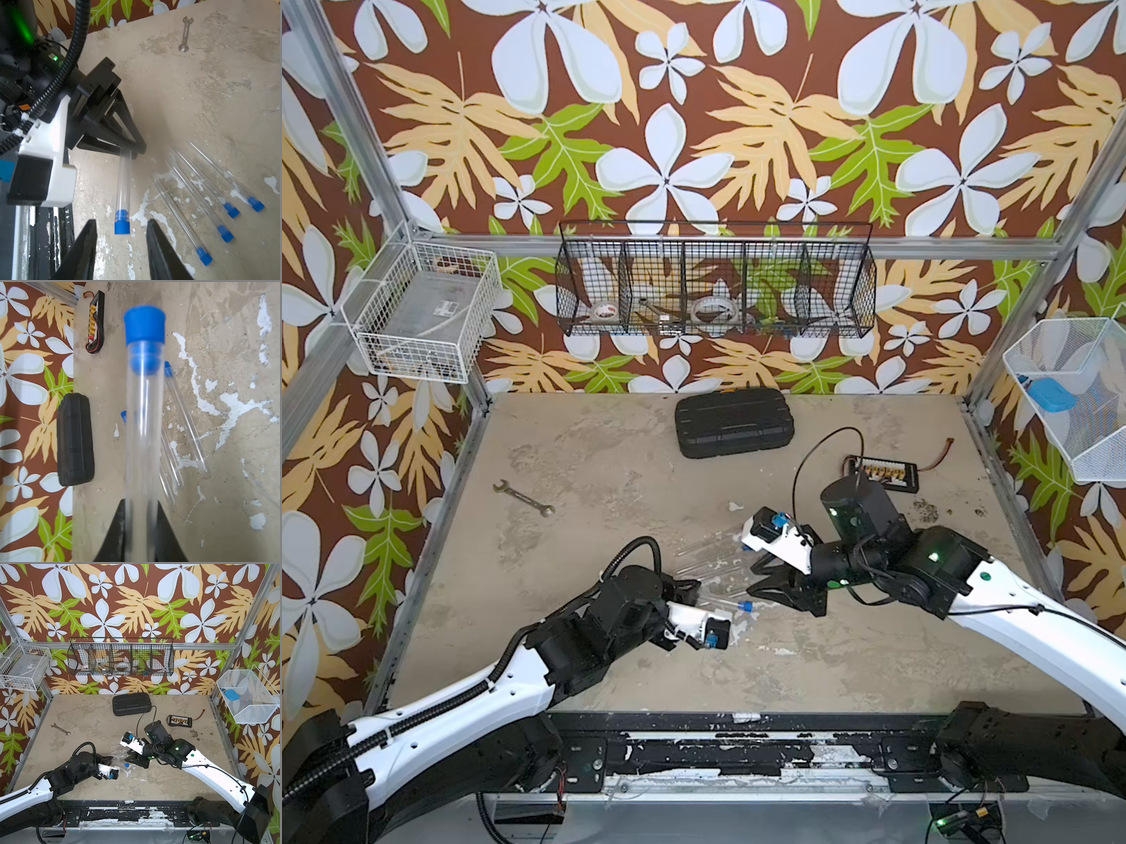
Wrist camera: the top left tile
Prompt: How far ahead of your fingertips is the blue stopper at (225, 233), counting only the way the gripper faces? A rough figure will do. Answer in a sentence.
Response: Depth-wise, along the approach, the blue stopper at (225, 233) lies in front of the fingers by 0.10 m.

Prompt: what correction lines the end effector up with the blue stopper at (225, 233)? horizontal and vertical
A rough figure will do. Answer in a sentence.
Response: The horizontal and vertical correction to target the blue stopper at (225, 233) is 0.17 m right and 0.16 m down.

